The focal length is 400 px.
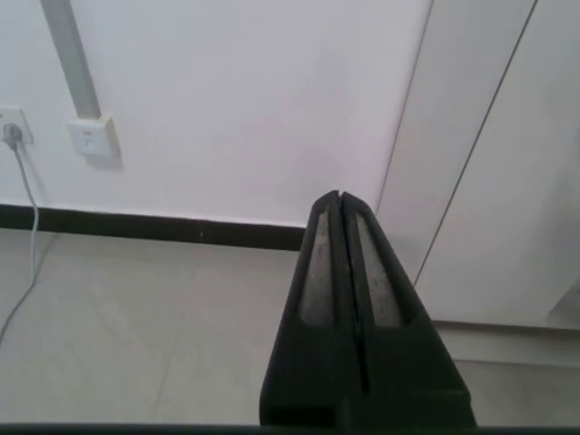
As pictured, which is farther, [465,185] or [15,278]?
[15,278]

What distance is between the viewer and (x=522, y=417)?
55.6cm

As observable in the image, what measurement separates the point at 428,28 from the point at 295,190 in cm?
30.0

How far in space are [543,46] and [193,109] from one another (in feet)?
1.409

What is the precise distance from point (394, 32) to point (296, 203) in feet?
0.974

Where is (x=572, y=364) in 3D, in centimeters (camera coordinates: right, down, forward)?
(46.4, 24.2, 61.8)

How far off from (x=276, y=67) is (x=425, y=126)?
0.695 ft

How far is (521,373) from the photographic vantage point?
1.977 ft

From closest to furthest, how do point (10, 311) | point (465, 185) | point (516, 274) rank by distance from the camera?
point (465, 185)
point (516, 274)
point (10, 311)

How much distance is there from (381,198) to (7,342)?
1.951ft

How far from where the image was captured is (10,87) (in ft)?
1.814

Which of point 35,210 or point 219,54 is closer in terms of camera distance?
point 219,54

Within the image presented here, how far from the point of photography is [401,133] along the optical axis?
54.7cm

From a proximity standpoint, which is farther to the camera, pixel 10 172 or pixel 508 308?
pixel 10 172

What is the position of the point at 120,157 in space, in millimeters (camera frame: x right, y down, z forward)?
(-260, -92, 613)

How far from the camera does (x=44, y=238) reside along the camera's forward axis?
696 millimetres

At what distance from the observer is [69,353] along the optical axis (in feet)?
1.866

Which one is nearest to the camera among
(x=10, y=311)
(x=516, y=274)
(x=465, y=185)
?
(x=465, y=185)

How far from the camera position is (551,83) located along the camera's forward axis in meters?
0.306

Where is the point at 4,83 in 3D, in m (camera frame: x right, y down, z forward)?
(-0.390, -0.182, 0.550)

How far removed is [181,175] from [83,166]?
150 millimetres

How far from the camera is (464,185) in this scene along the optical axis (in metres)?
0.371

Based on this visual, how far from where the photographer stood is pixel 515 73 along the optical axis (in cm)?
30.1
